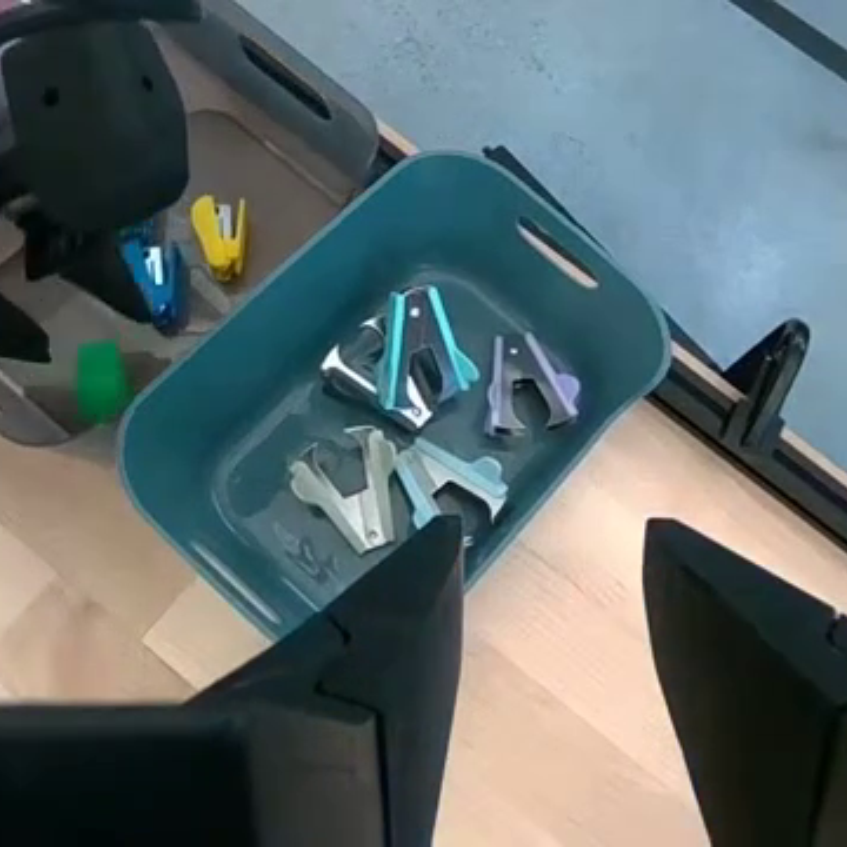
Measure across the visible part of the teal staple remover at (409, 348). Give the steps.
Physical size: about 5.1 cm
Opposite edges: (388, 306), (436, 403)
Size in the image = sqrt((436 - 388)^2 + (403 - 306)^2) = 108 px
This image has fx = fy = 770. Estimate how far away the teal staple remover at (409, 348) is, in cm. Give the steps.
Distance = focal length * physical size / size in the image = 770 * 5.1 / 108 = 36.4 cm
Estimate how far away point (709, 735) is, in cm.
8.4
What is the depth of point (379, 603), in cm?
7.7
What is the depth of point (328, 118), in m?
0.371
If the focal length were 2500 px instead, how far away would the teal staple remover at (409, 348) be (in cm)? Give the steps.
Distance = focal length * physical size / size in the image = 2500 * 5.1 / 108 = 118.1 cm
